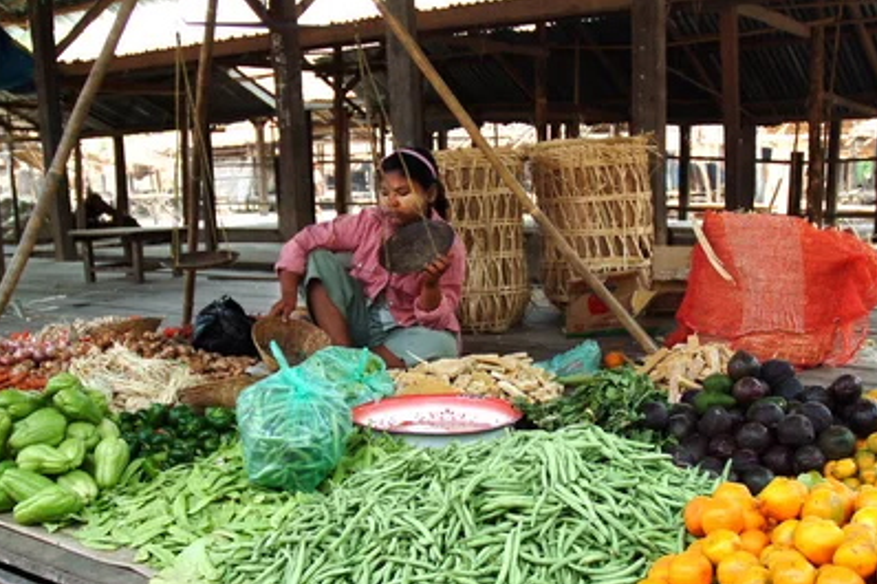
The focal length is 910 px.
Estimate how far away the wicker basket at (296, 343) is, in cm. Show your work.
Edges: (253, 343), (331, 343)
Physical size ~ 35.9 cm
Size in the image = 331 - 253 = 78 px
Distance from the camera = focal length * physical size / size in the image = 910 * 35.9 / 78 = 418.8 cm
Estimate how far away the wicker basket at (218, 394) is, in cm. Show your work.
Edges: (179, 391), (256, 381)
Physical size ~ 30.4 cm
Size in the image = sqrt((256 - 179)**2 + (391 - 381)**2) = 78 px
Distance from the camera = focal length * physical size / size in the image = 910 * 30.4 / 78 = 354.7 cm
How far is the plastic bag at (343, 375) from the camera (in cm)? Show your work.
Edges: (319, 350), (383, 397)
Physical size ~ 29.9 cm
Size in the image = sqrt((383 - 319)**2 + (397 - 350)**2) = 79 px
Distance from the camera = focal length * physical size / size in the image = 910 * 29.9 / 79 = 344.4 cm
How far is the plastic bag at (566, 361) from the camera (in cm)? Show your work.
Edges: (546, 371), (599, 345)
Physical size ~ 26.4 cm
Size in the image = sqrt((599 - 546)**2 + (371 - 345)**2) = 59 px
Distance from the camera = focal length * physical size / size in the image = 910 * 26.4 / 59 = 407.2 cm
